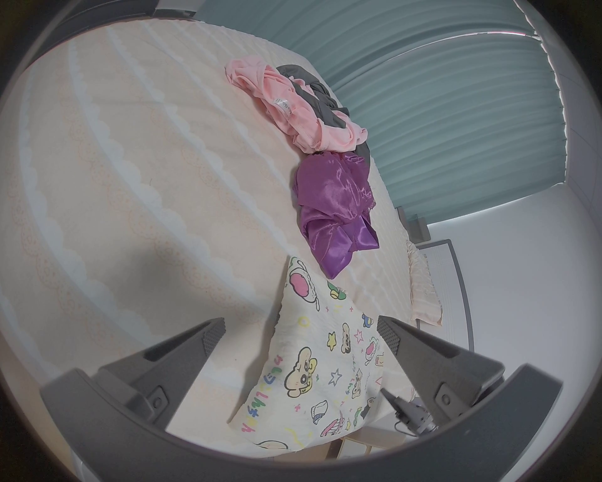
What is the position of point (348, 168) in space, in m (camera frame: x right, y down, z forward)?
(0.075, -0.113, 0.235)

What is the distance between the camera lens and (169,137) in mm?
114

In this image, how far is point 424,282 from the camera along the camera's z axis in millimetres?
1068

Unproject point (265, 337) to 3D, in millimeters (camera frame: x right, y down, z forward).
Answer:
(-35, 97, 148)

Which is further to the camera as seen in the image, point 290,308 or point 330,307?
point 330,307

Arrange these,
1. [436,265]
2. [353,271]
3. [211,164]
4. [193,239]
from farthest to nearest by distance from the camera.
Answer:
[436,265], [353,271], [211,164], [193,239]

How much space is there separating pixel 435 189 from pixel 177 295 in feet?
6.49

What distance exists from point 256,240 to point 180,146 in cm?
12.6

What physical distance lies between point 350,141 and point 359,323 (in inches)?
12.52

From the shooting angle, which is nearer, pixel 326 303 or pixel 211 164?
pixel 211 164

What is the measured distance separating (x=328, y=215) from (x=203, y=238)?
15.2 centimetres

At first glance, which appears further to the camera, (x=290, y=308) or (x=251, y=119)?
(x=251, y=119)

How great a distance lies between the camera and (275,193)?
20.9cm

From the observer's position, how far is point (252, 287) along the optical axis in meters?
0.15

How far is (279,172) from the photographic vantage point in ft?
0.74

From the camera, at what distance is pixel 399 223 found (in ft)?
4.31

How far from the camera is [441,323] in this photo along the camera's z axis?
3.029ft

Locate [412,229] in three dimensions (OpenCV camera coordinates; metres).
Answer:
(1.314, -0.138, 1.684)

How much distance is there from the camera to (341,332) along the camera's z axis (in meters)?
0.20

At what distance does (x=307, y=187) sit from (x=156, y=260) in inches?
7.46

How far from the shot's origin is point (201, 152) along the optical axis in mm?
140

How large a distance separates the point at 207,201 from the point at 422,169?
5.770ft

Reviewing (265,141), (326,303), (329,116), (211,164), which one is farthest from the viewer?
(329,116)
